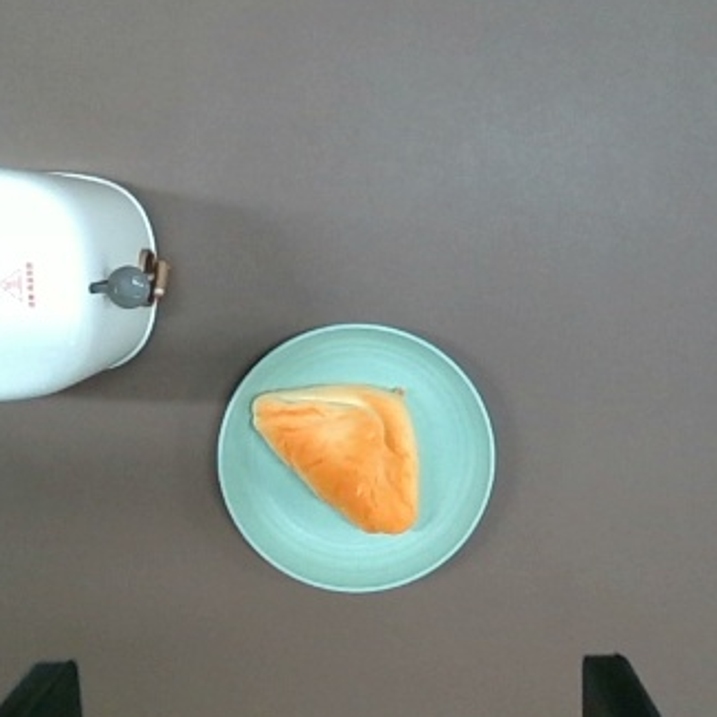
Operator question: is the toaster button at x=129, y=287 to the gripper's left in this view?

Yes

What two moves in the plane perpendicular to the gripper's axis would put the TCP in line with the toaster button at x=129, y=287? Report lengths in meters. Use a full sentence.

It's 0.142m to the left and 0.051m up in the gripper's frame.

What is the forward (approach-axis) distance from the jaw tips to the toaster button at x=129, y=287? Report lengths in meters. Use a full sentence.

To be level with the toaster button at x=129, y=287, the gripper must still advance 0.335m.

